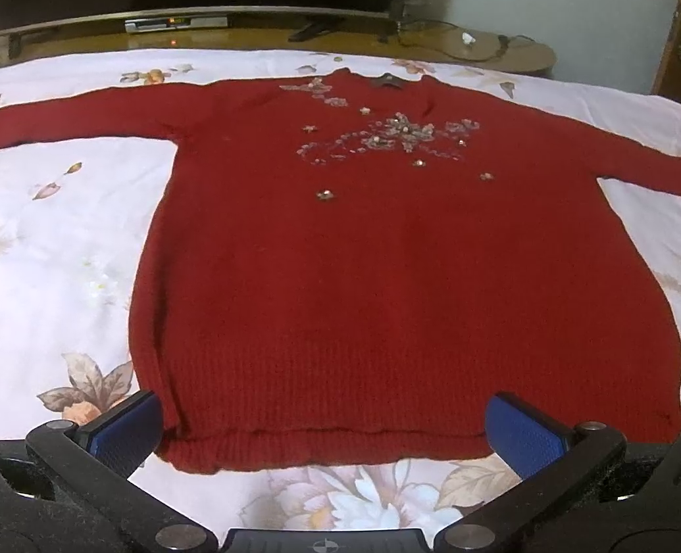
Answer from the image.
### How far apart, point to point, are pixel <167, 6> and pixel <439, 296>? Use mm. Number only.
1115

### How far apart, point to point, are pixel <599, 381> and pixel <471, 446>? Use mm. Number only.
104

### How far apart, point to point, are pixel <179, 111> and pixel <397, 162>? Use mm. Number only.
261

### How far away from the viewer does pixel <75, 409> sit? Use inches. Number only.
9.3

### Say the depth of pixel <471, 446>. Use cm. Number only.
23.7

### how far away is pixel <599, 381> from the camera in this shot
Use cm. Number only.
27.3

